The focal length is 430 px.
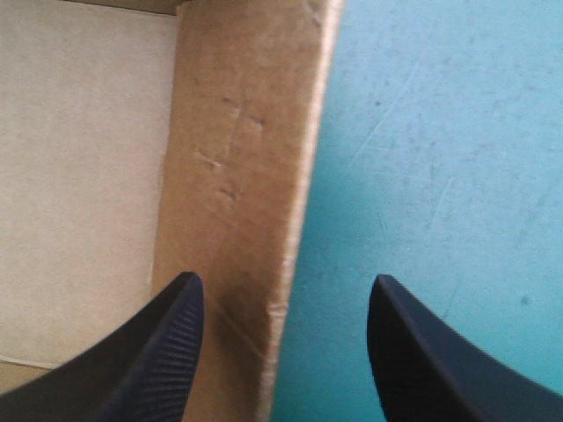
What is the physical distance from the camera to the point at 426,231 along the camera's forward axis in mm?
206

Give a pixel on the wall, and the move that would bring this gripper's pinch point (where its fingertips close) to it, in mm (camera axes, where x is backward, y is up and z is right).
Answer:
[238, 132], offset (-2, 49, -13)

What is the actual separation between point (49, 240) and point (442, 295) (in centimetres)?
18.7

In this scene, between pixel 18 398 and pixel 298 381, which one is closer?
pixel 18 398

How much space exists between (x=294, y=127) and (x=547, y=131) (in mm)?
151

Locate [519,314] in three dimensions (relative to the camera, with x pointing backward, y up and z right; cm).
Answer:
(-20.8, -5.9, 11.3)

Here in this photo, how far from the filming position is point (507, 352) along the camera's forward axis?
21.1 cm

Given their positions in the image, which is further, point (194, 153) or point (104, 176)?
point (104, 176)

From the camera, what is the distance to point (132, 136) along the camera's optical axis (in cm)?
19.6

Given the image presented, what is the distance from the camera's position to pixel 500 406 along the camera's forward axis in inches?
2.50

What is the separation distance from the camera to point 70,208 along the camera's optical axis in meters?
0.202

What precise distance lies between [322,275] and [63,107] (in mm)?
142

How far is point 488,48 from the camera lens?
192mm

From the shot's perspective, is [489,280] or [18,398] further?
[489,280]

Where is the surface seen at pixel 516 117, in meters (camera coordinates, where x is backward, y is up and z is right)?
(-0.196, 0.033, 0.105)

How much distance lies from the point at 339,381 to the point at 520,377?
158mm

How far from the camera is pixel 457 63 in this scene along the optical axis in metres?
0.194

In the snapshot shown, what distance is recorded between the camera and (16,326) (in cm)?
21.1
